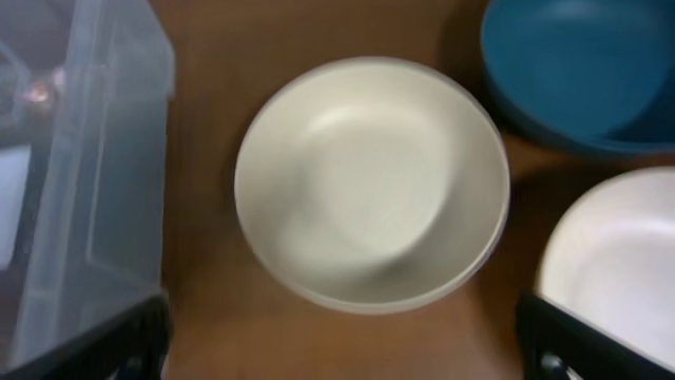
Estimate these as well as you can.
Q: To get to the container at (88, 54) in this view, which way must the white plate at (371, 177) slide, left or right?
A: left
Q: Starting at the container at (88, 54) in the picture, would you move down or up to reach the white plate at (371, 177)?
A: down
Q: i need to know: does the container at (88, 54) go farther from the camera or closer to the camera when it's moved to the white plate at (371, 177)?
A: farther
